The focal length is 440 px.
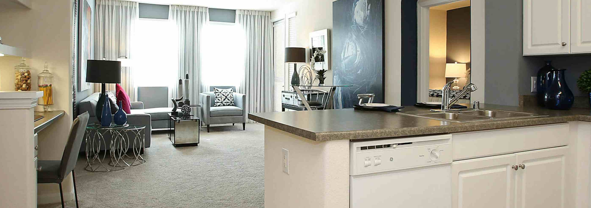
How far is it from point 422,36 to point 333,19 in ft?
5.79

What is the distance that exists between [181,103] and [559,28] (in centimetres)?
494

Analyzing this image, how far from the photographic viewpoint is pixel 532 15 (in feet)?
10.0

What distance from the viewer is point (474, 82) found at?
13.8 feet

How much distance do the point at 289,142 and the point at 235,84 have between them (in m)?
7.23

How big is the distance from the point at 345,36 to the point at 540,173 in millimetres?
4234

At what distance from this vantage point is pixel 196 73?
870cm

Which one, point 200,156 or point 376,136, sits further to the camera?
point 200,156

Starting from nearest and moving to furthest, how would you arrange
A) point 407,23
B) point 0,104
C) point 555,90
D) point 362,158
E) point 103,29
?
point 362,158
point 0,104
point 555,90
point 407,23
point 103,29

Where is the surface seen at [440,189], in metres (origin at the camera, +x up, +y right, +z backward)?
(-0.39, 0.66, -1.96)

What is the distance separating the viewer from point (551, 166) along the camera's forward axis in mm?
2375

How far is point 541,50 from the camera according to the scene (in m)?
3.01

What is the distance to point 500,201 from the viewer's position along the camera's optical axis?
2178mm

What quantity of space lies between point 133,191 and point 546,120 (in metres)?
3.19

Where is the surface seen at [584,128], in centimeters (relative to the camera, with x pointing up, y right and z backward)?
(-14, 163, -245)

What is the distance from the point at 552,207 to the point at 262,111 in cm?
723

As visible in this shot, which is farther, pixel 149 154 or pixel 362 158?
pixel 149 154

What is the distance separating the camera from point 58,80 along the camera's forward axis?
353 cm

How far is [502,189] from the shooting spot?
218cm

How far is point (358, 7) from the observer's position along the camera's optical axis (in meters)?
5.98

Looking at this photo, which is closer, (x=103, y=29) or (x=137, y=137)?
(x=137, y=137)

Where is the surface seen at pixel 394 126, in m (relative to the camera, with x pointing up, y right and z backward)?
(-0.10, 0.44, -1.93)

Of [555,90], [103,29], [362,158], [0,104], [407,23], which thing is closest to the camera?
[362,158]
